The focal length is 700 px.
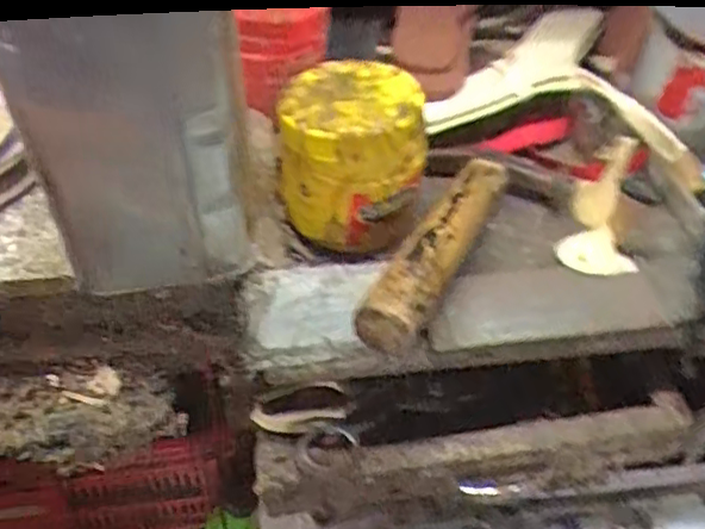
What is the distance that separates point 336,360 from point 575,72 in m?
0.295

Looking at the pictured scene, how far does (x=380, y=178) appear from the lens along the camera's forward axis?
437 millimetres

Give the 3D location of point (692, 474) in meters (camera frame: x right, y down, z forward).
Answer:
(0.271, 0.167, 0.556)

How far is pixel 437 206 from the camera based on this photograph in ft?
1.496

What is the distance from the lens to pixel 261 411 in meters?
0.466

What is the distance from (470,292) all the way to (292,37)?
0.209m

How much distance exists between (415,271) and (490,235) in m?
0.128

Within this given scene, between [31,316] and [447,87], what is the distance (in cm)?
35.1

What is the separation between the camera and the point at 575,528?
0.520m

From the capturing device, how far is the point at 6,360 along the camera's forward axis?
18.07 inches

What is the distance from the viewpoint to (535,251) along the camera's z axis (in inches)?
19.81

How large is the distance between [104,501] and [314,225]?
1.662 ft

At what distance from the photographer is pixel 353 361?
43.3 centimetres

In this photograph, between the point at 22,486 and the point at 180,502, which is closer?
the point at 22,486

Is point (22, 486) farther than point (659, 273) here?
Yes

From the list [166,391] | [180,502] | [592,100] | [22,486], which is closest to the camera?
[166,391]

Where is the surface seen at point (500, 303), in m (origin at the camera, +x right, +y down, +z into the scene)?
(0.098, 0.026, 0.462)

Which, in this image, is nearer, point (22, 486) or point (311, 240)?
point (311, 240)

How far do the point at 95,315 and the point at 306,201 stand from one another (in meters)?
0.153

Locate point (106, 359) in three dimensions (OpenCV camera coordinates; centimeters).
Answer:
(-16.6, 6.4, 47.1)

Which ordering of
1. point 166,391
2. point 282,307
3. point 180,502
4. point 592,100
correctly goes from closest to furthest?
1. point 282,307
2. point 166,391
3. point 592,100
4. point 180,502

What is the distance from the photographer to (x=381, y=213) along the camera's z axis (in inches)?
17.92

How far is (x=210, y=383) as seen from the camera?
508 mm
